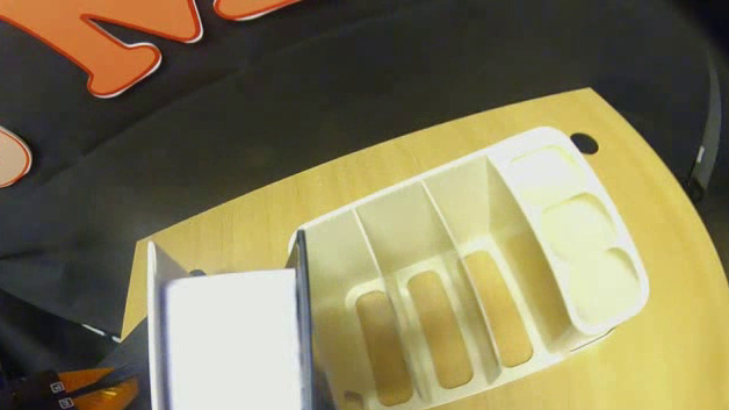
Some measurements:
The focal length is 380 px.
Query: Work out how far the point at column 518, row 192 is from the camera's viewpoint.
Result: I'd say 37.4 cm.
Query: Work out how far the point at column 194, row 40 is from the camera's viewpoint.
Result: I'd say 38.2 cm.
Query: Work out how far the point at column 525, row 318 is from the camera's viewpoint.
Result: I'd say 44.2 cm.
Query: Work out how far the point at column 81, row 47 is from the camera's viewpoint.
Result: I'd say 31.7 cm.
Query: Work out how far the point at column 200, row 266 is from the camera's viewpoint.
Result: I'd say 67.2 cm.
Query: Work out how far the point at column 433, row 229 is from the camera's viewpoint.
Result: I'd say 47.5 cm.
